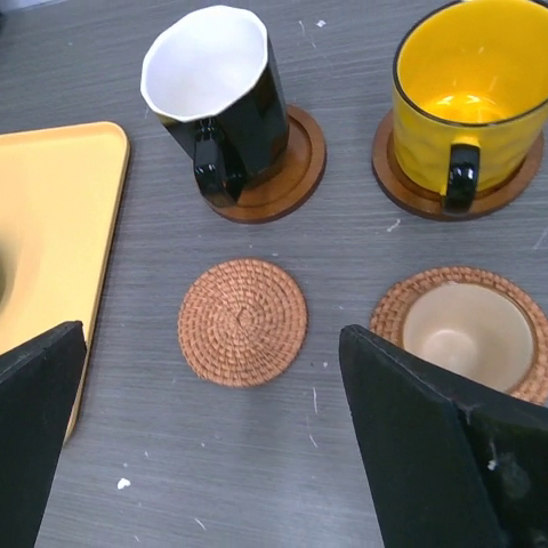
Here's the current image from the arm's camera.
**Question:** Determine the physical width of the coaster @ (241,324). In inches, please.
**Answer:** 3.9in

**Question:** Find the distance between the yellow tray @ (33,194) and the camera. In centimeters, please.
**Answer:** 44.7cm

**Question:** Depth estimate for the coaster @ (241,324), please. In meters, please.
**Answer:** 0.332m

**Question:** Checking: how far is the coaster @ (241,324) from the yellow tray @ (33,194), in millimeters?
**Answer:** 260mm

